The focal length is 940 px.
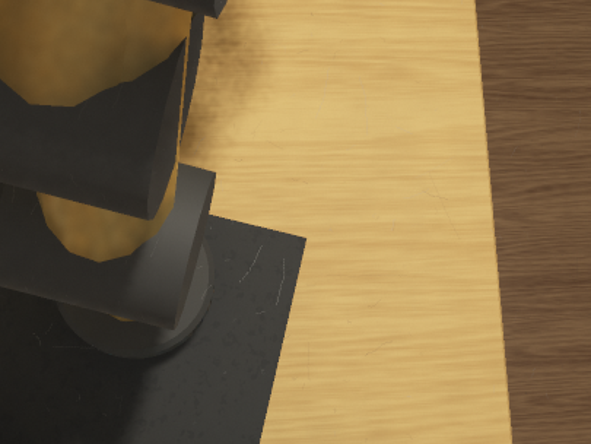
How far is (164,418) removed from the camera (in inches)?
25.33

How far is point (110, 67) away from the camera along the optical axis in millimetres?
309

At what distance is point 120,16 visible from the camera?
0.290 meters

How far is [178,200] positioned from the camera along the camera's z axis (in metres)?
0.438

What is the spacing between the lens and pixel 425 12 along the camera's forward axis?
2.370 feet
